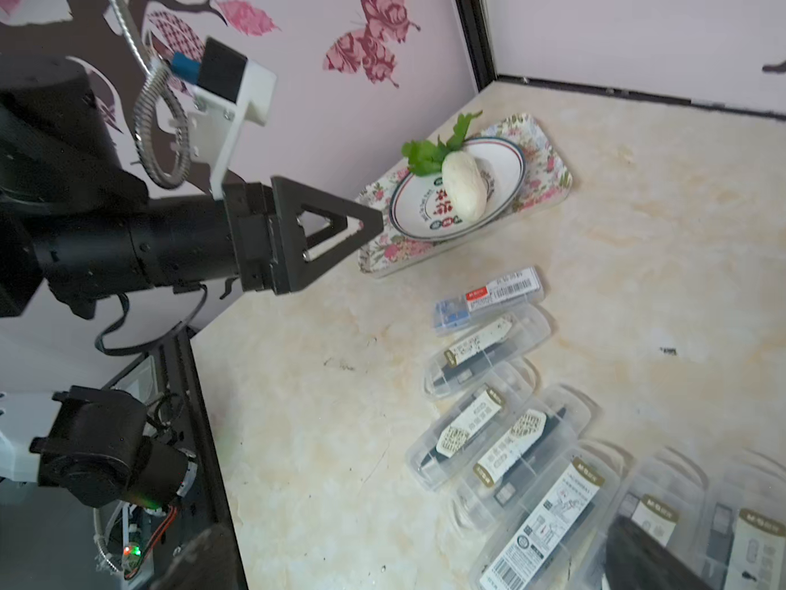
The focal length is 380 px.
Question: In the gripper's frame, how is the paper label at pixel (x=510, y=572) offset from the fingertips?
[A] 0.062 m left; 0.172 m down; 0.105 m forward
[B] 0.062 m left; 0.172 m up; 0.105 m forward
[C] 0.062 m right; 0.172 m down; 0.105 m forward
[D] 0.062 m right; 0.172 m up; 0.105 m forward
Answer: [C] 0.062 m right; 0.172 m down; 0.105 m forward

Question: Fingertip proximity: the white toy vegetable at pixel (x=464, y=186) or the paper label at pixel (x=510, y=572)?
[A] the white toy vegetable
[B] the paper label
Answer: [B] the paper label

